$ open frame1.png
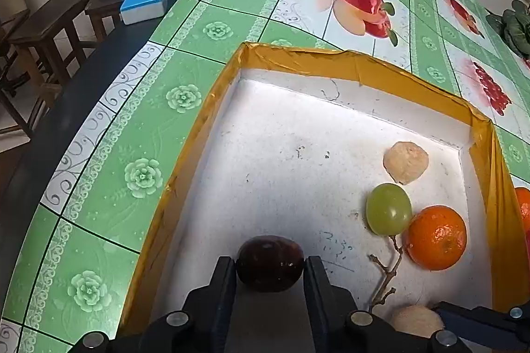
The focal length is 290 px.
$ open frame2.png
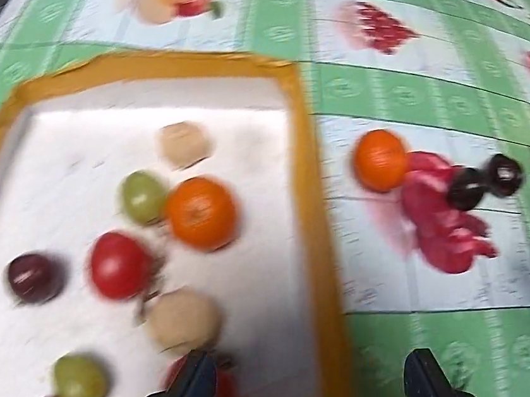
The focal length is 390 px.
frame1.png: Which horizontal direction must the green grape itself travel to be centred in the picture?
Left

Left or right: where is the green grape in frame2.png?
Left

